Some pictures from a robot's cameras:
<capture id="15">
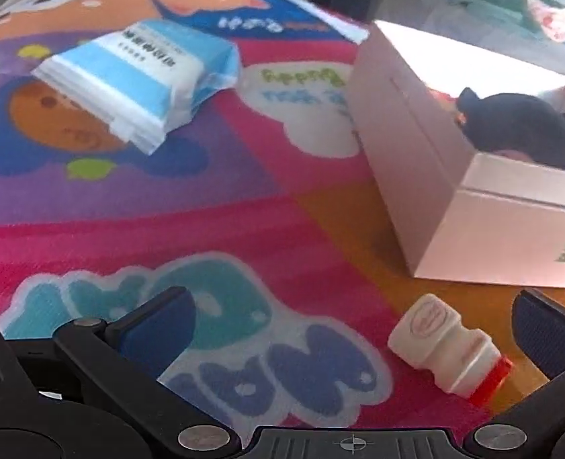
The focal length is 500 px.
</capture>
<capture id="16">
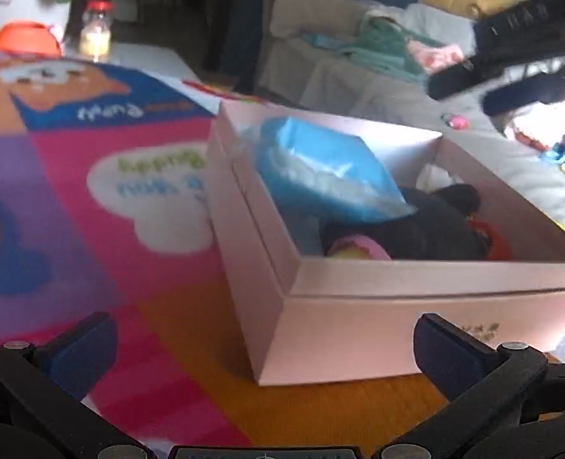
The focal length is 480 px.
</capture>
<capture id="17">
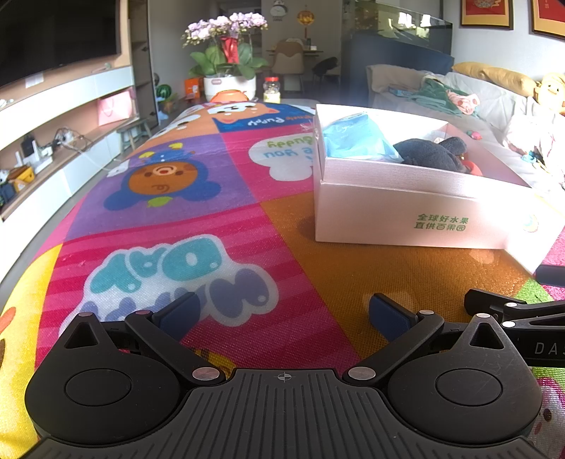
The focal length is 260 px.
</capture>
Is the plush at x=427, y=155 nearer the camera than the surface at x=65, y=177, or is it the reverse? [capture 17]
The plush at x=427, y=155

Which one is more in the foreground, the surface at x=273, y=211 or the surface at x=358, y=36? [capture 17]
The surface at x=273, y=211

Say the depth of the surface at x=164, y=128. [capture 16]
Approximately 16.3 inches

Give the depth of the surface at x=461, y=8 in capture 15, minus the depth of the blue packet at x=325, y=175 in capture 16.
46.5 inches

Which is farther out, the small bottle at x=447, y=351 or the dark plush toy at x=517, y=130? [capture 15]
The dark plush toy

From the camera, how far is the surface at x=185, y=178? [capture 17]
Approximately 11.3 inches

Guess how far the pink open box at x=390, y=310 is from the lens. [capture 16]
Approximately 7.8 inches

